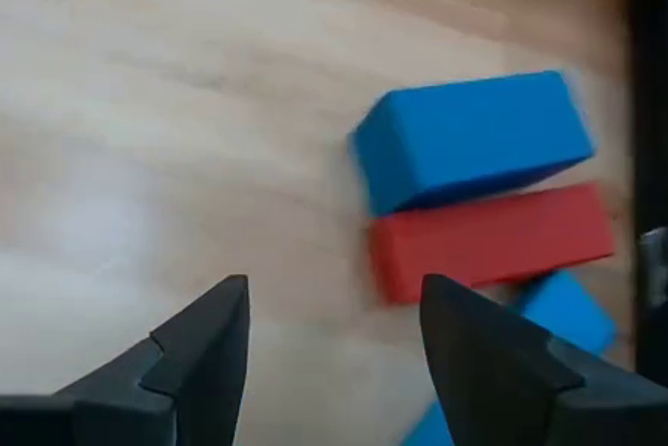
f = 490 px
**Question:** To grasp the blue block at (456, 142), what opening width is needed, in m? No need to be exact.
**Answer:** Roughly 0.03 metres

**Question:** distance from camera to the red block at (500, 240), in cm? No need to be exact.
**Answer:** Roughly 14 centimetres

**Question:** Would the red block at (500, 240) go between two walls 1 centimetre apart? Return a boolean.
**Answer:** False

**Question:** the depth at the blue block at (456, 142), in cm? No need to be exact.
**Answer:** Roughly 13 centimetres

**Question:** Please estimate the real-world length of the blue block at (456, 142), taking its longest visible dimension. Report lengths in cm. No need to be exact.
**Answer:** Roughly 6 centimetres

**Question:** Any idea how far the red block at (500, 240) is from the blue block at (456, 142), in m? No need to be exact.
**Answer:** Roughly 0.03 metres

